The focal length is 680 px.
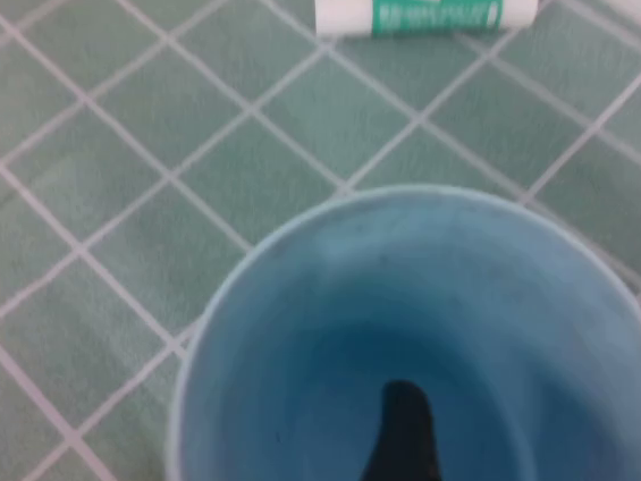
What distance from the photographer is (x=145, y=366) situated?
0.24 meters

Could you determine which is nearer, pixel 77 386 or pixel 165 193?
pixel 77 386

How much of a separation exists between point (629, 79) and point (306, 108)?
13.5 centimetres

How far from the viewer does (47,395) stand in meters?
0.24

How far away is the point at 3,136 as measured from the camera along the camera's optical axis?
28.1 cm

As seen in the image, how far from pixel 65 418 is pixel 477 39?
0.735ft

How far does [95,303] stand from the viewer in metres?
0.25

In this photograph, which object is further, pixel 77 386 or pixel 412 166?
pixel 412 166

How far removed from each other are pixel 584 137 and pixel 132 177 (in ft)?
0.60

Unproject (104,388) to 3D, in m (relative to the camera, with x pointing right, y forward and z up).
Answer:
(-0.074, 0.237, -0.051)

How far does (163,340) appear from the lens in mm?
244

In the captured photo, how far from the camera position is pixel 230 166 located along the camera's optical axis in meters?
0.27

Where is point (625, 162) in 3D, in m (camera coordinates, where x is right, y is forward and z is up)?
(0.120, 0.274, 0.031)

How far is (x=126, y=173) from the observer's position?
0.895 ft

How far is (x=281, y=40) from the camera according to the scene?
301 millimetres

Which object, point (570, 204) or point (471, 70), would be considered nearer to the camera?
point (570, 204)

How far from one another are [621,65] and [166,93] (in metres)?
0.19

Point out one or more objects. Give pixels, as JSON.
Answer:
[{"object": "blue cup", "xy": [296, 335]}]
